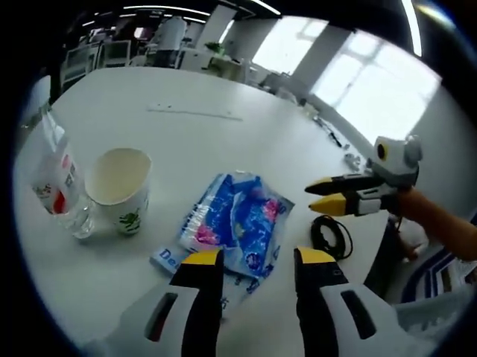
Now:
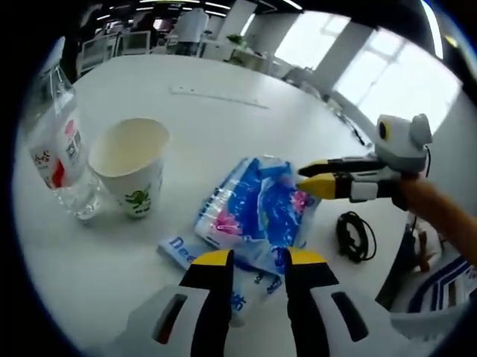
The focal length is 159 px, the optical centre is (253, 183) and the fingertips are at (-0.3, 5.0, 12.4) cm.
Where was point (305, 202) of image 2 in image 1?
[276, 211]
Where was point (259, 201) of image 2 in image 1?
[232, 214]
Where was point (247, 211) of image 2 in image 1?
[223, 223]
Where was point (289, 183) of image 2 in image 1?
[261, 195]
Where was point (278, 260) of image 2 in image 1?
[253, 264]
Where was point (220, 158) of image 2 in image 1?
[197, 175]
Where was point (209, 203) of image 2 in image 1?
[190, 218]
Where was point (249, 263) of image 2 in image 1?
[228, 268]
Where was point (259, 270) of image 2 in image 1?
[237, 273]
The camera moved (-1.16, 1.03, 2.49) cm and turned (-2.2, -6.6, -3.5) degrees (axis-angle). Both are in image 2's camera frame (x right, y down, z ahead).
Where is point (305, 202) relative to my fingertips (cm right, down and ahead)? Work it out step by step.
Match in image 1: (276, 211)
Lens distortion: too large to triangulate
Depth ≈ 22.4 cm
Right of the camera ≈ 7.6 cm
Down from the camera ≈ 2.9 cm
Offset = (right, down, depth) - fingertips = (7.6, 2.9, 22.4) - (-0.3, 5.0, 12.4) = (7.9, -2.1, 10.0) cm
Between the fingers? no
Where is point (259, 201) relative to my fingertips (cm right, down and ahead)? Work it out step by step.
Match in image 1: (232, 214)
Lens distortion: small
With the camera's turn undone = (232, 214) rotated by (2.2, 6.6, 3.5) degrees = (249, 207)
Disparity in x = 249 - 259 = -10 px
Pixels from centre = 249 - 253 = -4 px
Depth = (focal length * move right - pixels from centre * move ahead) / disparity = (159 * (-1.16) - (-4) * 2.49) / (-10) = (-184.44 - (-9.96)) / (-10) = -174.48 / (-10) = 17.4 cm
Right of the camera = (x - centre x) * depth / focal length = (259 - 253) * 17.4 / 159 = 0.7 cm
Down from the camera = (y - centre y) * depth / focal length = (201 - 183) * 17.4 / 159 = 2.0 cm
Offset = (right, down, depth) - fingertips = (0.7, 2.0, 17.4) - (-0.3, 5.0, 12.4) = (1.0, -3.0, 5.0) cm
Between the fingers? no
